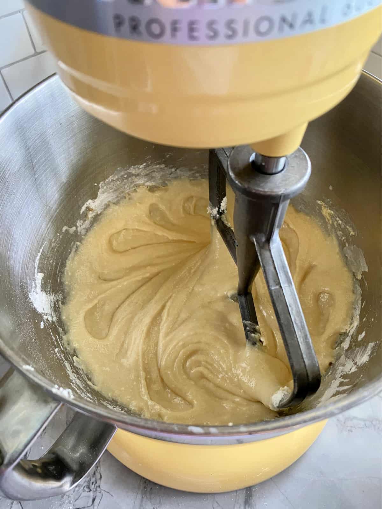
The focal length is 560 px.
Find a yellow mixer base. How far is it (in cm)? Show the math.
Position in the image: (211, 460)
Edges: (116, 458), (310, 445)
Size in the image = sqrt((310 - 116)^2 + (458 - 445)^2) = 194 px
Physical size ≈ 15.0 cm
Depth = focal length * physical size / size in the image = 560 * 15.0 / 194 = 43.3 cm
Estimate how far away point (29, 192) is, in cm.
45.3
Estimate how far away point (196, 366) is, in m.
0.463
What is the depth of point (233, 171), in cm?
32.0
